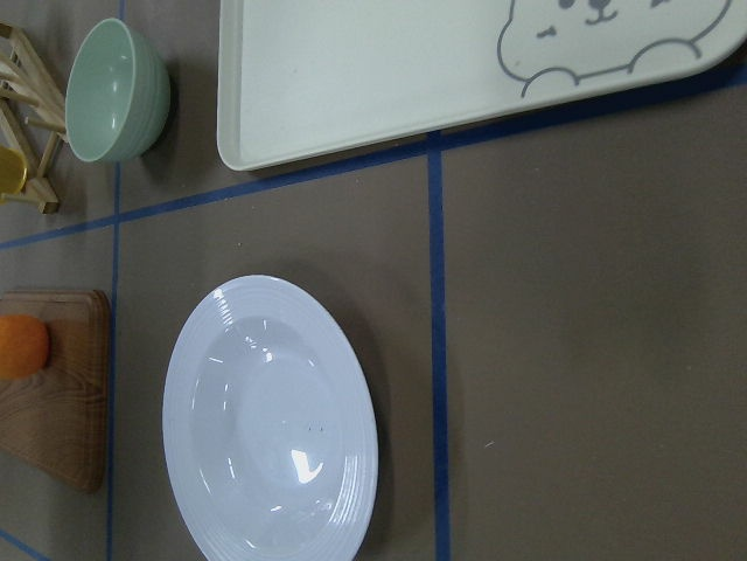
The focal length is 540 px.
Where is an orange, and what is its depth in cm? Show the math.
Position in the image: (25, 336)
Edges: (24, 316), (24, 376)
Apparent size = 376 − 316 = 60 px
True size ≈ 7.0 cm
Depth = focal length × true size ÷ apparent size = 540 × 7.0 ÷ 60 = 63.0 cm
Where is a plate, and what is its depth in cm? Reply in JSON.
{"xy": [271, 447], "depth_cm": 41.0}
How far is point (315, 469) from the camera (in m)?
0.382
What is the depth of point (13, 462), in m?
0.718
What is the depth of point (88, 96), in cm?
54.5
